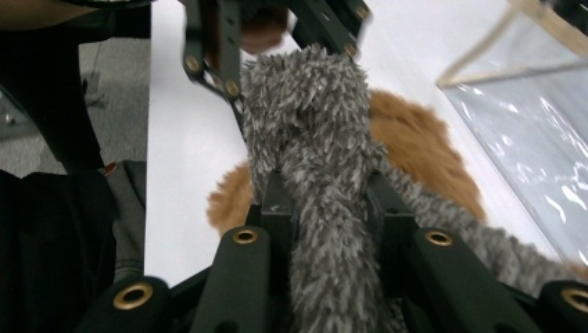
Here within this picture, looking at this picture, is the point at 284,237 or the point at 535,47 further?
the point at 535,47

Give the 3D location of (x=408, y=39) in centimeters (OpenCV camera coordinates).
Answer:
(14.5, -16.1, 37.6)

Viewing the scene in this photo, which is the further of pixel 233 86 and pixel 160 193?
pixel 160 193

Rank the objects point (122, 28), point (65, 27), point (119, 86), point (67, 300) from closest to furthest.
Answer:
point (67, 300), point (65, 27), point (122, 28), point (119, 86)

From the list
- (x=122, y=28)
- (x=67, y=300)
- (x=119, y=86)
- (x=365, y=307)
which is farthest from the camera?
(x=119, y=86)

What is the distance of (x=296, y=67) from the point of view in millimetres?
102

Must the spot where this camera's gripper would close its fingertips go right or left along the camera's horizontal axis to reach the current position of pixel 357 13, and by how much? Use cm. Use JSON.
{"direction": "right", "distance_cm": 2.6}

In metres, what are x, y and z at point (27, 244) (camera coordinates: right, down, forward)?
(-0.214, 0.062, 0.240)

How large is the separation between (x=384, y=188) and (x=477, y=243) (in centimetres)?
3.0

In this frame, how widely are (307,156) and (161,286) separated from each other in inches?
2.04

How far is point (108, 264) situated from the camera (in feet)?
0.906

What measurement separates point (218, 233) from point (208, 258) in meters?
0.019

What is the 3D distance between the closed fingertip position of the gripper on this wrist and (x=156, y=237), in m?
0.162

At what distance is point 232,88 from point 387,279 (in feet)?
0.379

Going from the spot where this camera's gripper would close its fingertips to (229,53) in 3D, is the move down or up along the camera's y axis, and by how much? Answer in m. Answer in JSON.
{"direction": "up", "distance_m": 0.065}

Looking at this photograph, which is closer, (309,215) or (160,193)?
(309,215)

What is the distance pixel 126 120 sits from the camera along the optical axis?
3.916 feet

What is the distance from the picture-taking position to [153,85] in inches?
12.35

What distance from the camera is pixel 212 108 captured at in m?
0.297

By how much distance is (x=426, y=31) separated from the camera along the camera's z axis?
38.8cm

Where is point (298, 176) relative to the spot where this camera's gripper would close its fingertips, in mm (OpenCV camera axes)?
(-7, -6, -25)

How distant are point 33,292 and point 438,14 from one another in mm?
535

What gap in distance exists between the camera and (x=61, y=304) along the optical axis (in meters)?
0.237

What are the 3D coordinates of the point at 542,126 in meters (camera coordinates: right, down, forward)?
(0.249, -0.041, 0.298)

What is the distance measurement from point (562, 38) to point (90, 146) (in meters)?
0.697

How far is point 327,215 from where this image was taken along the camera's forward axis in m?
0.077

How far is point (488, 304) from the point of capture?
50mm
